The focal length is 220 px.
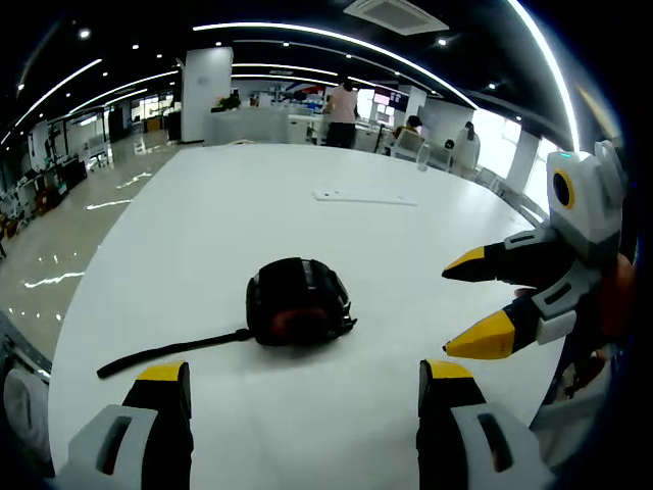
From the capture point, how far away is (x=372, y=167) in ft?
2.465

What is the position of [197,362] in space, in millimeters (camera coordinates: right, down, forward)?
(-110, 98, 165)

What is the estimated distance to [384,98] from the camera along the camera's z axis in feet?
11.667

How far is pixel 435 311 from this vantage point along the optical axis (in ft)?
0.846

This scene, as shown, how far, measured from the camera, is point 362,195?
0.510 meters

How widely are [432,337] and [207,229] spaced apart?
0.359 metres

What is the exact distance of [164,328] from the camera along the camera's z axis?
181 millimetres

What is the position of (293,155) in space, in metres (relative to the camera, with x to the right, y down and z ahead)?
(-0.075, -0.366, 0.707)

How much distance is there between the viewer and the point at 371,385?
17.6cm

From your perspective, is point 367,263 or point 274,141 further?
point 274,141

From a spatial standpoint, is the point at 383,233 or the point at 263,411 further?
the point at 383,233

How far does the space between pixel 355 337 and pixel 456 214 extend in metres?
0.586

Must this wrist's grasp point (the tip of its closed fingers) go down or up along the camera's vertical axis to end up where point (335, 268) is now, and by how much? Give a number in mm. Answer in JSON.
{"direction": "up", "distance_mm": 44}

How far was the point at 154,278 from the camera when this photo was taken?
0.738ft

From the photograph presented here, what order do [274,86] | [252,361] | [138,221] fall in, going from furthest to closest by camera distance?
1. [274,86]
2. [138,221]
3. [252,361]

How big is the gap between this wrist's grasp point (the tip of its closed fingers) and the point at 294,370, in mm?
81

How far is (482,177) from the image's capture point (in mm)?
3517

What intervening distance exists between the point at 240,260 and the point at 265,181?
0.286 meters

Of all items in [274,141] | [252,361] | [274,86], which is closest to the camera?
[252,361]

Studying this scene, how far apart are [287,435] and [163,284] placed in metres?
0.219

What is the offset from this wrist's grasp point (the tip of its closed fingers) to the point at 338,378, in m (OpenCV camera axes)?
(0.019, 0.053, 0.064)

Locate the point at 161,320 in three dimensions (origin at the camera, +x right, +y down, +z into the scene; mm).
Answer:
(-167, 67, 187)

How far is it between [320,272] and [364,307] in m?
0.106

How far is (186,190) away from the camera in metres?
0.411

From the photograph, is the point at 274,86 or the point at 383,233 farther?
the point at 274,86

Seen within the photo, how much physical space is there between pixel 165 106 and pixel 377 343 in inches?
249.66

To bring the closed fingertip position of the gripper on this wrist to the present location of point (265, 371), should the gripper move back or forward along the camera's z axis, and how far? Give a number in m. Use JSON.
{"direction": "forward", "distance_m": 0.059}
